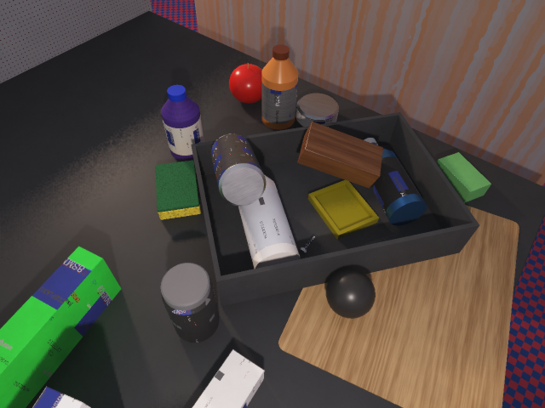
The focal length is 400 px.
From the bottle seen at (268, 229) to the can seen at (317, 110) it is 33.2 cm.
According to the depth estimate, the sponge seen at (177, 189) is 66.6 cm from the camera.
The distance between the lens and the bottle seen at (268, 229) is 56.6 cm.
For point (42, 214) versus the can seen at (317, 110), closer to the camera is point (42, 214).
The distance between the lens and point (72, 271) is 50.0 cm.
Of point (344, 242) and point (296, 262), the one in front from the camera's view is point (296, 262).
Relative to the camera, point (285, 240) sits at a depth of 55.9 cm.
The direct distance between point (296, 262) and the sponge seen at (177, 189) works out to 25.5 cm.
